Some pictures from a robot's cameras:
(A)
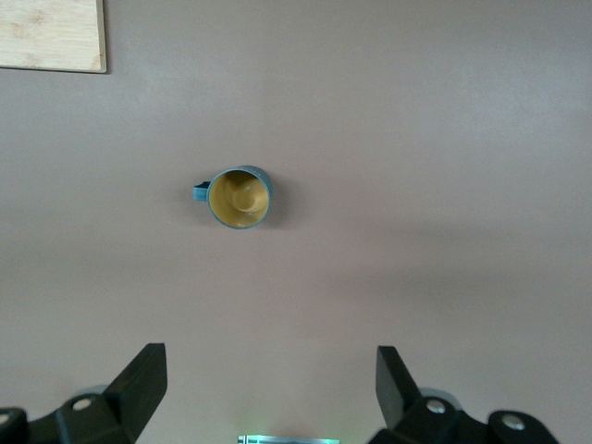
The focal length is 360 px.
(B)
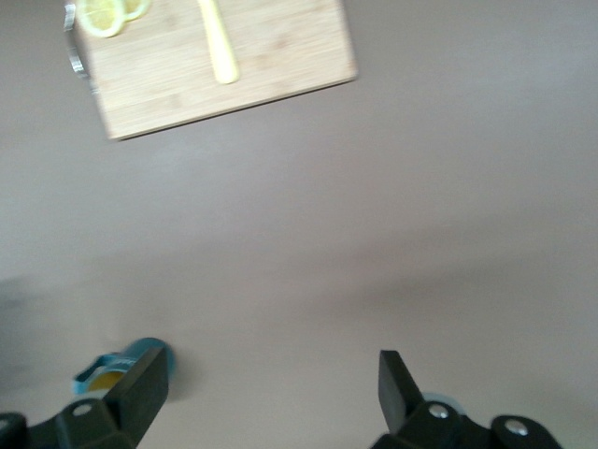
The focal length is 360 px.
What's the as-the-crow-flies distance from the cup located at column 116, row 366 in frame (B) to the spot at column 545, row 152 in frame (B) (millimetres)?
637 millimetres
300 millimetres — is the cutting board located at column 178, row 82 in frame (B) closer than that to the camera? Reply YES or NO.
NO
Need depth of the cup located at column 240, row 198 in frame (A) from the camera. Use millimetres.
562 millimetres
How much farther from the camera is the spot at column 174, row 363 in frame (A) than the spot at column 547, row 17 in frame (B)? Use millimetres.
169 millimetres
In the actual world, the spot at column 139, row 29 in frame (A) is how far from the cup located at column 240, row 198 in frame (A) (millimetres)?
278 millimetres
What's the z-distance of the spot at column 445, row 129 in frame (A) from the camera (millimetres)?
536 millimetres
